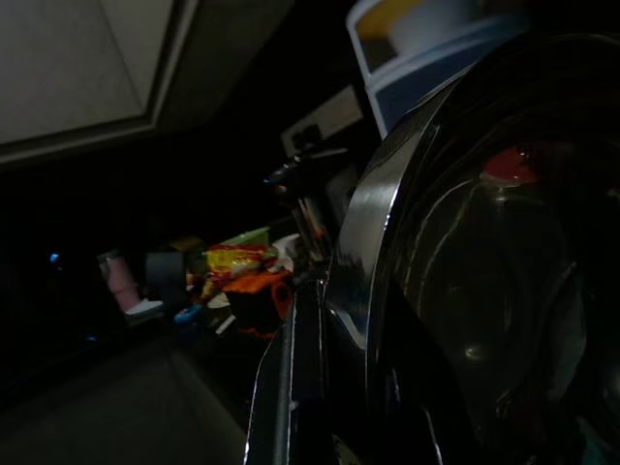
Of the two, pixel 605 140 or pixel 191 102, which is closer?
pixel 605 140

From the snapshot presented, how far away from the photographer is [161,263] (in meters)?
1.093

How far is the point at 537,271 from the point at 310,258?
70.7 centimetres

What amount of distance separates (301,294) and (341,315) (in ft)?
0.038

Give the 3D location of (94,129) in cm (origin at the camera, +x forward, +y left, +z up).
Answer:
(124.2, 68.5, 31.1)

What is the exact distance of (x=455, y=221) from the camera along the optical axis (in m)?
0.134

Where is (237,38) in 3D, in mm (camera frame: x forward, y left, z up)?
(929, 170, 450)

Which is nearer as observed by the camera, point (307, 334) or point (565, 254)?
point (307, 334)

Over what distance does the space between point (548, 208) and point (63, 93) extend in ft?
4.550

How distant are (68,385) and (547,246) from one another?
114.8 centimetres

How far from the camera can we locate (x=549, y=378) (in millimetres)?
148

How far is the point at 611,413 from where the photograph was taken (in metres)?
0.141

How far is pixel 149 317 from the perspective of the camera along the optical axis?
109.4 cm

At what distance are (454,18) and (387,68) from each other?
0.319 feet

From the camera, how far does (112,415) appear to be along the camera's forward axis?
0.878 m

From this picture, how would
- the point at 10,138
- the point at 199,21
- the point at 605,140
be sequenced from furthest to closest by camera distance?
the point at 10,138
the point at 199,21
the point at 605,140

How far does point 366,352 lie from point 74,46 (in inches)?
56.98

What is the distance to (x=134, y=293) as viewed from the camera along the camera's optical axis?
133.4 centimetres

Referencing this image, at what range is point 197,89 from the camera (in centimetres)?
114.3

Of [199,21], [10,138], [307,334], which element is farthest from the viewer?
[10,138]

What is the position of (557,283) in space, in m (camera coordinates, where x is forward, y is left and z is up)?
(0.149, -0.095, -0.022)

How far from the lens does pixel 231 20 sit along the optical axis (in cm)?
83.5

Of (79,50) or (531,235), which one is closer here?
(531,235)
